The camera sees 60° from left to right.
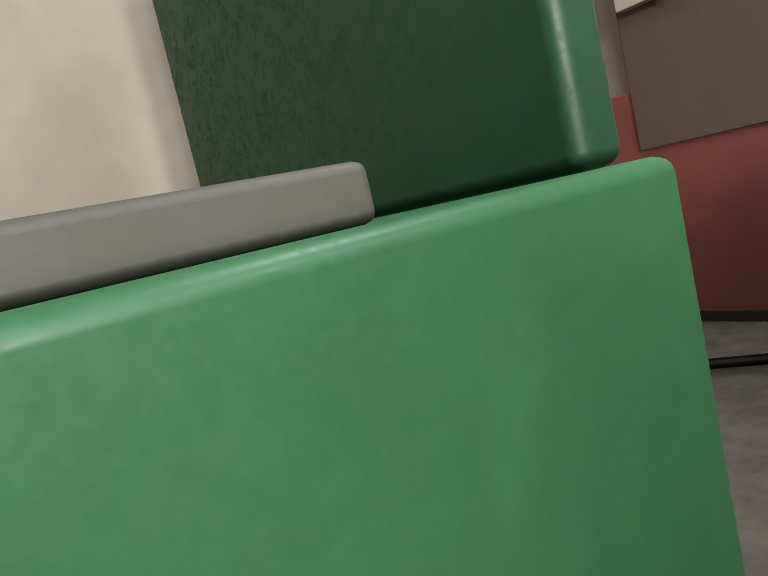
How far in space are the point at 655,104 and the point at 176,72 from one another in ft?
10.026

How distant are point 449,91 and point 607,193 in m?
0.532

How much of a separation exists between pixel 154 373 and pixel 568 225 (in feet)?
2.401

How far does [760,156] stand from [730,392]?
1.595m

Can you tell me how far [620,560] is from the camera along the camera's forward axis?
3.880 feet

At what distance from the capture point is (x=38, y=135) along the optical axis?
3055 millimetres

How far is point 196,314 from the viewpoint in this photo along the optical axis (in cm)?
75.0

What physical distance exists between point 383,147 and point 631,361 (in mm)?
914

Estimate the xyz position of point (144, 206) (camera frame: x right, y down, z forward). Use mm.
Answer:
(-298, -101, 821)

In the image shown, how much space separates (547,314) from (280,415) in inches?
19.86

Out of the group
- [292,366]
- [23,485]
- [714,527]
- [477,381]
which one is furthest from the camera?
[714,527]

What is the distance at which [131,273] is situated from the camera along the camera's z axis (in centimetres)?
81.1

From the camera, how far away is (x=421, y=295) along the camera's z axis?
3.088ft

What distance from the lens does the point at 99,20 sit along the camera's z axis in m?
3.232

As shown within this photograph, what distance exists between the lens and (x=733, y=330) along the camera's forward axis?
160.58 inches

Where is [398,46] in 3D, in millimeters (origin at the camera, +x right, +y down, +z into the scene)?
(37, -610, 1669)

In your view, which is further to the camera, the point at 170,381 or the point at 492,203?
the point at 492,203

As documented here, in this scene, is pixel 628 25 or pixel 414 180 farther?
pixel 628 25

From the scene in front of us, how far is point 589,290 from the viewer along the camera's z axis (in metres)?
1.162

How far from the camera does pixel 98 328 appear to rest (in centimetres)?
68.9

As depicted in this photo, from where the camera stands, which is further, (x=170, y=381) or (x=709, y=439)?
(x=709, y=439)

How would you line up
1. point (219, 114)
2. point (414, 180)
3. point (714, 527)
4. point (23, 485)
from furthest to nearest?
point (219, 114) > point (414, 180) > point (714, 527) > point (23, 485)

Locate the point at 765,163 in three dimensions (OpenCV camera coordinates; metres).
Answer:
(2.242, -0.732, 3.880)
